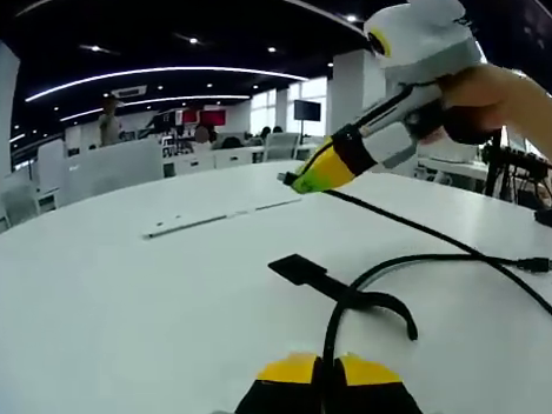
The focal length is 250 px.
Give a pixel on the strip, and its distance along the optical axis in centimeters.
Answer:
(301, 269), 20.8 centimeters

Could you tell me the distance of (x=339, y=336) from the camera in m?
0.13

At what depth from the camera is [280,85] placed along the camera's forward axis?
19.599 ft

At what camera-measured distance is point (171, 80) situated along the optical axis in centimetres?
510.2

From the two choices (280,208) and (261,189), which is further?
(261,189)

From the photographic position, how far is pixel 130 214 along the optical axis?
1.370ft

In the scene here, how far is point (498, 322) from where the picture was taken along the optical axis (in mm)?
107

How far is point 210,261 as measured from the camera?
23.2 cm

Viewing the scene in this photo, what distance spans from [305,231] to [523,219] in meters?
0.46

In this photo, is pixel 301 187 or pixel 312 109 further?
pixel 312 109

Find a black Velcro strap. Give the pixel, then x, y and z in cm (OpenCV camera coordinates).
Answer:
(330,285), at (4.1, 6.0, 18.2)

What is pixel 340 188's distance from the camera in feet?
1.73

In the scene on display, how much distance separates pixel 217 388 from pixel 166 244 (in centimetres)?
21.0

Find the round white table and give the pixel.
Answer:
(104, 312)

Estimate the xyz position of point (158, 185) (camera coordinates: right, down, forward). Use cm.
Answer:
(-37.2, -7.6, 72.2)

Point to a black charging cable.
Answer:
[481,255]

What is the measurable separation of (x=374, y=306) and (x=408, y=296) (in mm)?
31

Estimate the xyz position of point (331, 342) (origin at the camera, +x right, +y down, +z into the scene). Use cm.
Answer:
(2.9, 7.6, 12.2)

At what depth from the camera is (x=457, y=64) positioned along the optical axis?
0.11 m

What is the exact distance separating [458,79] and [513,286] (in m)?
0.19

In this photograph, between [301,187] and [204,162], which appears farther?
[204,162]
